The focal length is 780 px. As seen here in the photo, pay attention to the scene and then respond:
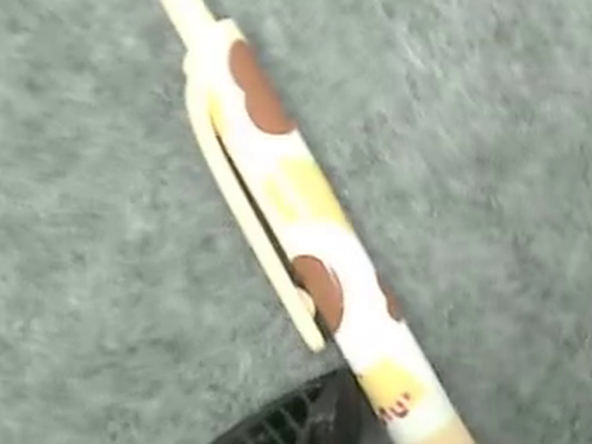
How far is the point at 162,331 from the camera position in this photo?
0.110 m

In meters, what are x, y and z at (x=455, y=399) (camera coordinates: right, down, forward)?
(0.025, 0.028, 0.119)

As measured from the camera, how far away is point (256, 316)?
11.4 cm

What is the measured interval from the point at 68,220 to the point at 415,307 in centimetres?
5.1

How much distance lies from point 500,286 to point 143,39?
65mm

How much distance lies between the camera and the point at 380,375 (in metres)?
0.113

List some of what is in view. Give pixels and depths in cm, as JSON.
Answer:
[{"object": "spotted cream pen", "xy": [312, 248], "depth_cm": 11.2}]

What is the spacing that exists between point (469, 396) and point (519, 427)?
0.034 feet

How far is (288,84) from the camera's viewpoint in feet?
0.394

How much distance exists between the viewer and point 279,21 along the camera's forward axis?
12.1 cm

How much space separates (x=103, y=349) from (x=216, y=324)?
15 millimetres

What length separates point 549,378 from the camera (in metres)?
0.123

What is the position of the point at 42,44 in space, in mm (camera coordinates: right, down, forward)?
(-33, -24, 113)

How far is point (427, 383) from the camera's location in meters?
0.114

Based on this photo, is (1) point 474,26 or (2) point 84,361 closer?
(2) point 84,361

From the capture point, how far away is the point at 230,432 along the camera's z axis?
0.107 meters
